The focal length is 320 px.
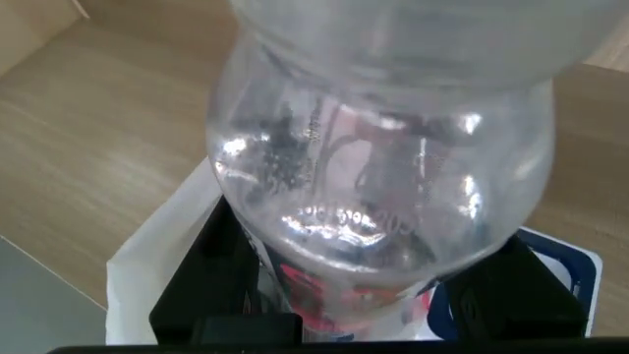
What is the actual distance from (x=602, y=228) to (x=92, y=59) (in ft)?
2.22

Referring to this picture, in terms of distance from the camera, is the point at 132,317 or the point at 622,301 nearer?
the point at 132,317

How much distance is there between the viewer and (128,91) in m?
0.44

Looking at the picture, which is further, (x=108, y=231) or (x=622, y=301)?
(x=108, y=231)

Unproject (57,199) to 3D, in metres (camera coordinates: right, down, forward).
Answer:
(-0.279, 0.025, 0.347)

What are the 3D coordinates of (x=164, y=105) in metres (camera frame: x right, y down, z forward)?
(-0.194, -0.093, 0.418)

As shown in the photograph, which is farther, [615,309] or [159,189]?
[159,189]

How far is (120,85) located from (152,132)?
0.12 meters

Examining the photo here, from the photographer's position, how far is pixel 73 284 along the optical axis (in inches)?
11.36

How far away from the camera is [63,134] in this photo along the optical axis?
0.41 m

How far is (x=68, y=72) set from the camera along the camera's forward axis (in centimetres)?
48.5

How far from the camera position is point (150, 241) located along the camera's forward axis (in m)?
0.25

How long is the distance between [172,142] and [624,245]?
45.2 cm

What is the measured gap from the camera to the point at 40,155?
1.273 feet

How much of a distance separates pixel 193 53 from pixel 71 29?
254 mm

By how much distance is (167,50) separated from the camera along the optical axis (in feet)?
1.61

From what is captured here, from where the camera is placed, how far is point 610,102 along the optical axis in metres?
0.35

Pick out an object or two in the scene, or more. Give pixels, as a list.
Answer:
- bottle (382, 177)
- scanner (584, 279)
